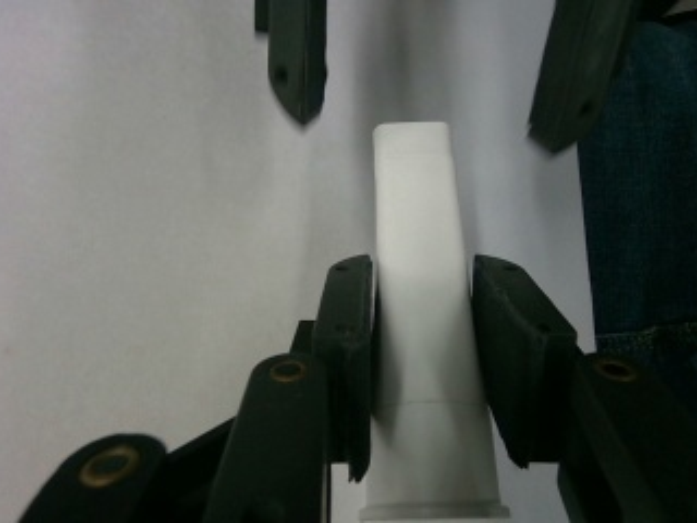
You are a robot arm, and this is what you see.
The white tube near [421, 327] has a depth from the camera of 3.1 in.
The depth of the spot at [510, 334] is 2.8 in.
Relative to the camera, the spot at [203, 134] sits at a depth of 6.6 in.
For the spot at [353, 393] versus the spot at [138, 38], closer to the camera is the spot at [353, 393].
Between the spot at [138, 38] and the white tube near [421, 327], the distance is 6.3 in.
